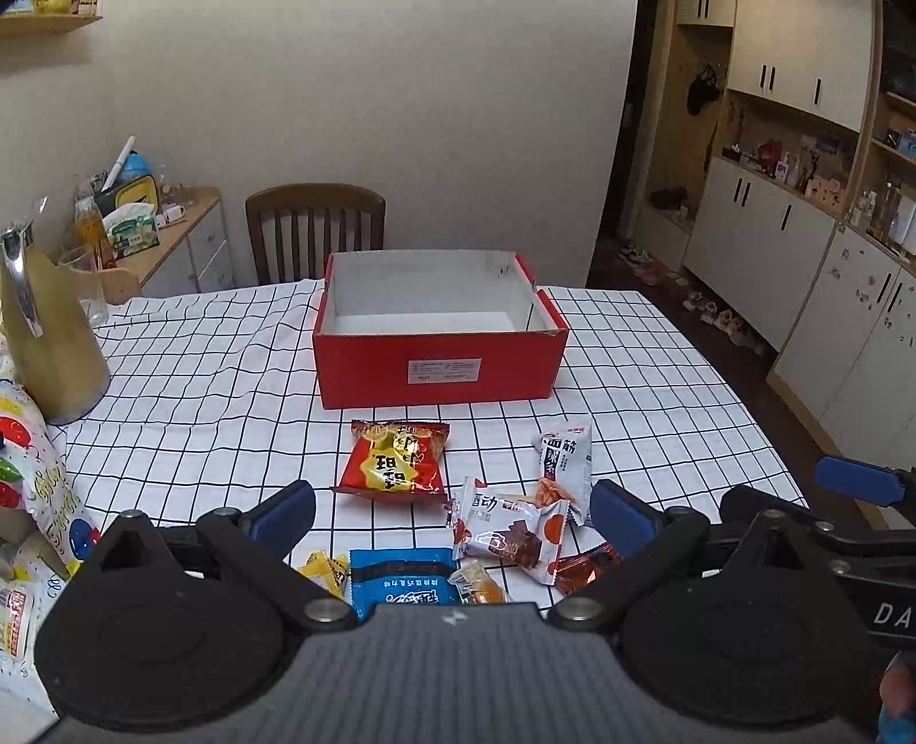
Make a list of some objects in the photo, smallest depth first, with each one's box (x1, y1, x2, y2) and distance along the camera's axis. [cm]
yellow snack packet: [297, 551, 349, 600], 29.9 cm
blue snack packet: [350, 548, 460, 620], 31.9 cm
dark red snack packet: [555, 542, 622, 596], 33.3 cm
white snack packet: [451, 478, 570, 585], 35.3 cm
red snack bag: [334, 421, 449, 502], 39.5 cm
white snack packet: [532, 420, 592, 526], 41.9 cm
red cardboard box: [313, 250, 569, 409], 62.5 cm
white drawer cabinet: [142, 200, 235, 298], 96.2 cm
clear drinking glass: [175, 179, 198, 209], 101.2 cm
wooden chair: [246, 184, 386, 285], 113.9 cm
white drawer cabinet: [684, 157, 835, 349], 178.9 cm

